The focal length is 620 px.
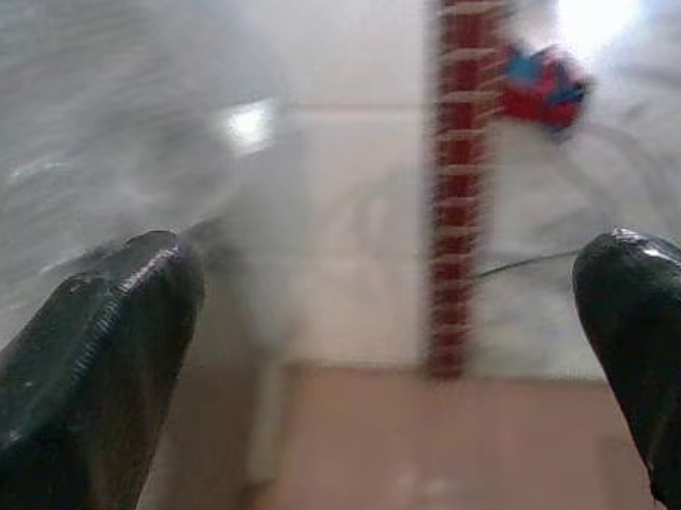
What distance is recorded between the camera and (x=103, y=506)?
68 mm

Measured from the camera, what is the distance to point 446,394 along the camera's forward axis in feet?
3.121

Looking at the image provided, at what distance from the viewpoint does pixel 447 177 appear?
721mm

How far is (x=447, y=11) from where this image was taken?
584 millimetres

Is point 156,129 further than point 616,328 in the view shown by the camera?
Yes

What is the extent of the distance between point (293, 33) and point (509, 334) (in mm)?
617

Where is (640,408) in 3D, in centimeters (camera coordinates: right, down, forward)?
(4.1, 2.1, 8.3)

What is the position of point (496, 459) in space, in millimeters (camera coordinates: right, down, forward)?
(222, 291, 881)

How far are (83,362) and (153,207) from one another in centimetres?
23.9

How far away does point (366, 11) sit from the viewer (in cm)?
60.2

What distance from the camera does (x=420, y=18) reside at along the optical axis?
0.602 metres

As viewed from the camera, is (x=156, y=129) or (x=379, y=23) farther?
(x=379, y=23)

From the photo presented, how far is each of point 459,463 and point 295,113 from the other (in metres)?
0.543

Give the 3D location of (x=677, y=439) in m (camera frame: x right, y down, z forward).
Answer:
(0.041, 0.023, 0.075)

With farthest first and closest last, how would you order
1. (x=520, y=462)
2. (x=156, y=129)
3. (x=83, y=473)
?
1. (x=520, y=462)
2. (x=156, y=129)
3. (x=83, y=473)

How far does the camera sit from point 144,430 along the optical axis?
7.9 centimetres

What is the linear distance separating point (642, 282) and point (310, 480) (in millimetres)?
868

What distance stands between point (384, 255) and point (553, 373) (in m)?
0.346

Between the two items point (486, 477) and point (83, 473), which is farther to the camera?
point (486, 477)

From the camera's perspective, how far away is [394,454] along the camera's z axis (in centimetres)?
89.8

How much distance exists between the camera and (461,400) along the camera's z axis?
94.1 centimetres

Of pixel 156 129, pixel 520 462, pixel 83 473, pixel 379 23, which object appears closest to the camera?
pixel 83 473
